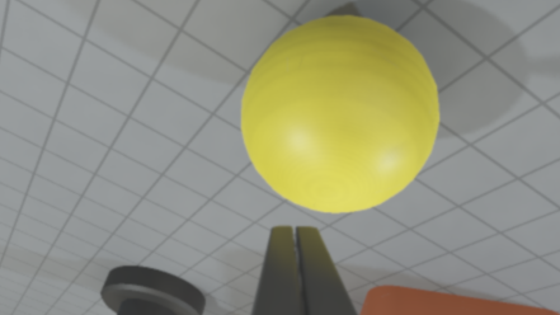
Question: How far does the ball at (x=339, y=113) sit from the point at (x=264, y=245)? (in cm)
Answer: 19.2 centimetres

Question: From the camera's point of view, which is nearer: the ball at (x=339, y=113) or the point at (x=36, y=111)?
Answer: The ball at (x=339, y=113)

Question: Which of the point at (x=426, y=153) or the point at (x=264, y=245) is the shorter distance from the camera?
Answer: The point at (x=426, y=153)

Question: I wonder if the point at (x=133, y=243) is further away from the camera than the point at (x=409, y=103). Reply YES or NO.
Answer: YES

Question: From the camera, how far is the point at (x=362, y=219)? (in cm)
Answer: 26.5 centimetres

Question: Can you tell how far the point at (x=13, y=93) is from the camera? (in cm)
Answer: 23.2 centimetres

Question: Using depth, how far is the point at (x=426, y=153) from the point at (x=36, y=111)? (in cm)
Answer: 20.0 centimetres

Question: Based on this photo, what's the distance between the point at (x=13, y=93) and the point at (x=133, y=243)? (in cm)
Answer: 14.6 centimetres

